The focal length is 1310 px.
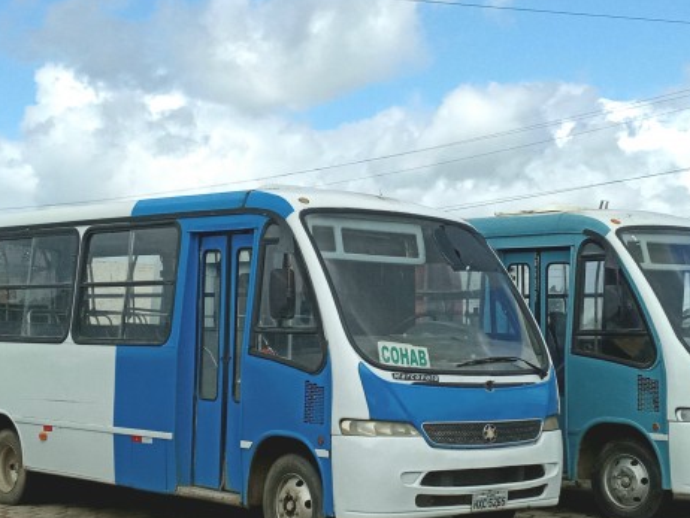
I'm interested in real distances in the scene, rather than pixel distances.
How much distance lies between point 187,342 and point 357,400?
7.01ft

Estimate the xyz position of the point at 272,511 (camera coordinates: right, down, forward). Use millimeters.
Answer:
(-519, 1809, 9411)

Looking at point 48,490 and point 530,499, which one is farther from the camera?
point 48,490

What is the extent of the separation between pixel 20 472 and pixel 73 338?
1623mm

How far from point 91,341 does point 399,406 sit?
12.1ft

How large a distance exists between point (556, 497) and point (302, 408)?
2.08m

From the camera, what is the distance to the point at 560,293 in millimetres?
11936

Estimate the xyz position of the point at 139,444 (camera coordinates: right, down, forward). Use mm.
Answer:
(-1667, 1504, 10683)

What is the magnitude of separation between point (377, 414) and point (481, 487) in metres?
1.00

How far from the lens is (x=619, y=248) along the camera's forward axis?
11309 mm

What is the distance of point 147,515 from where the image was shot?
1170 cm

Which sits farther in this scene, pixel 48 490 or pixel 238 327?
pixel 48 490

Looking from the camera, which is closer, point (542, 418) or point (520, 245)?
point (542, 418)

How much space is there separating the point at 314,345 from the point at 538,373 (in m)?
1.77

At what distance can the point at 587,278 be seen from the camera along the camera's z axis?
11.6m

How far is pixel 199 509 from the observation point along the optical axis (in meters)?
12.0

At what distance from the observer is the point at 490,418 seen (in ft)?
30.2

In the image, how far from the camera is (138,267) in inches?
436

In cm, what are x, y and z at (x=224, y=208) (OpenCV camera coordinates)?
(-93, -39, 1023)

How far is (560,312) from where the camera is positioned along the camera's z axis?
11.9 m

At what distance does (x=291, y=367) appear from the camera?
30.4 feet
